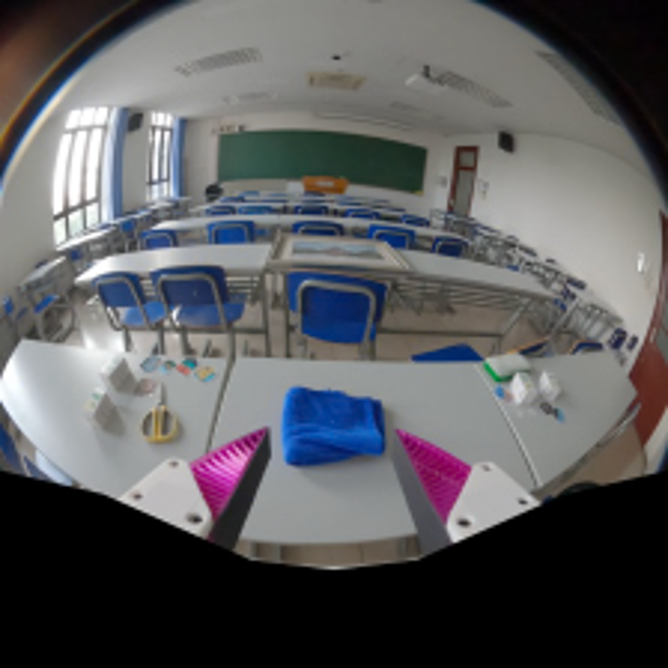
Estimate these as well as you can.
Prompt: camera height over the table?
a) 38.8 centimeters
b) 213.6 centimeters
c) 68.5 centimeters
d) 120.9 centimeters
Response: a

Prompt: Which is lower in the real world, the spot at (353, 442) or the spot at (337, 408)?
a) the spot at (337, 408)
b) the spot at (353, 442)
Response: a

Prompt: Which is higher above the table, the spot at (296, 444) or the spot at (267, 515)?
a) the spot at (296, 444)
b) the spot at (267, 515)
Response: a

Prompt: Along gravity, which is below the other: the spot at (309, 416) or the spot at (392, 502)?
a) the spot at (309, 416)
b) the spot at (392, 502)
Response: b

